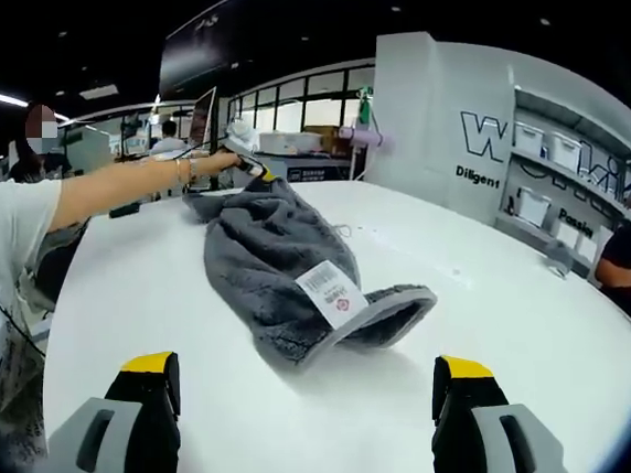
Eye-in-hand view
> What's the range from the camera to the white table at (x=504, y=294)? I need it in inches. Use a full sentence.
The distance between the lens and the white table at (x=504, y=294) is 12.0 in.
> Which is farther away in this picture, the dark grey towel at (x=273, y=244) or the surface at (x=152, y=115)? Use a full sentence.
Of the dark grey towel at (x=273, y=244) and the surface at (x=152, y=115), the camera is farther from the surface at (x=152, y=115).
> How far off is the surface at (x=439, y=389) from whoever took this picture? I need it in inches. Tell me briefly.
The depth at the surface at (x=439, y=389) is 3.0 in.
